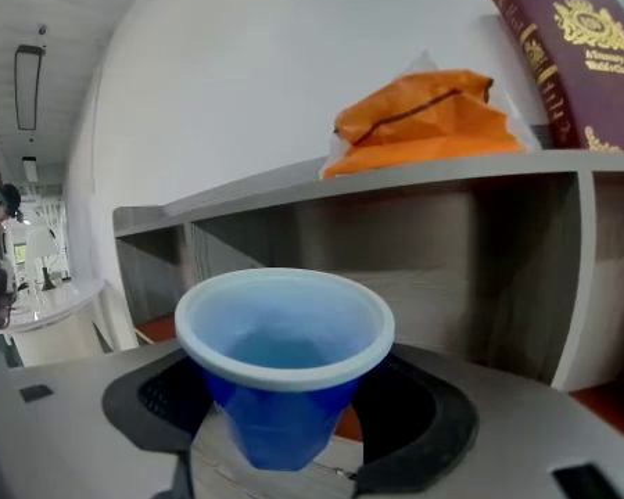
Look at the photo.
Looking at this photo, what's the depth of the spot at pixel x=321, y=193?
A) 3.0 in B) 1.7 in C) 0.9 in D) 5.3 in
D) 5.3 in
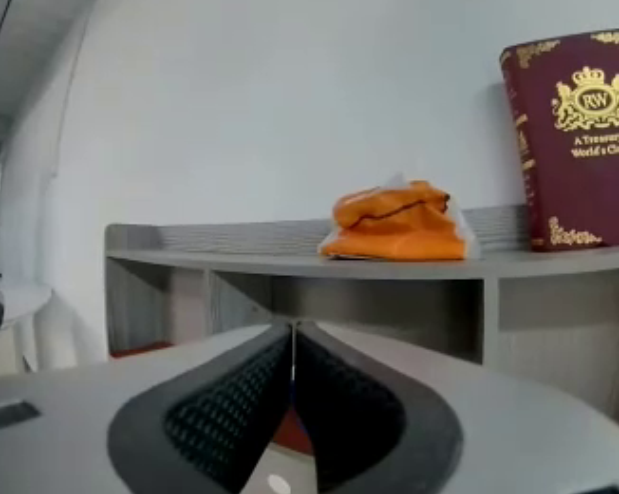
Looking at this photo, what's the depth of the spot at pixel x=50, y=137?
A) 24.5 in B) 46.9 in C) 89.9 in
B) 46.9 in
